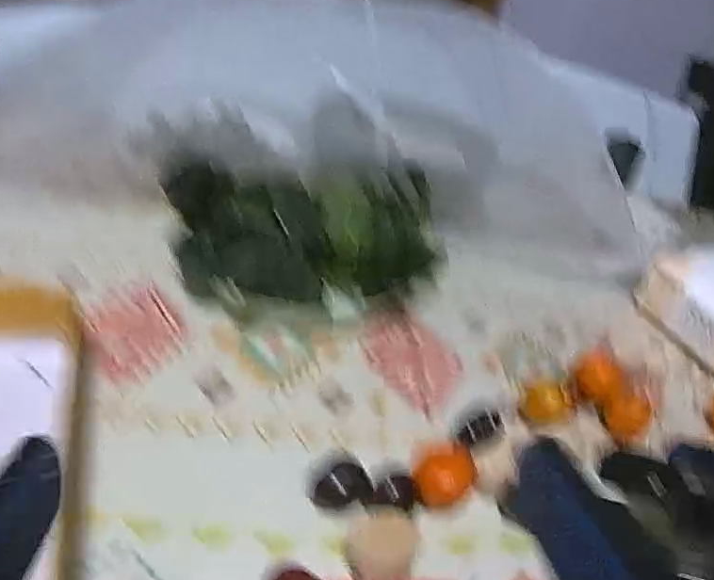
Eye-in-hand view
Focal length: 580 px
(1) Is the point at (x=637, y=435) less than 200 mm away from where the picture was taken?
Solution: no
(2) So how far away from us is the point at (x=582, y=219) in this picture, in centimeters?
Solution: 52.9 cm
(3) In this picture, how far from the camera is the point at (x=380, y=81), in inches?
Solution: 21.2 in
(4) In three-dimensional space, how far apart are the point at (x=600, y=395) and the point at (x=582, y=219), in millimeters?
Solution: 216 mm
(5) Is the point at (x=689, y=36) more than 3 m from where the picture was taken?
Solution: no
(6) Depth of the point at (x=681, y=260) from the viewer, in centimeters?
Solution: 49.2 cm
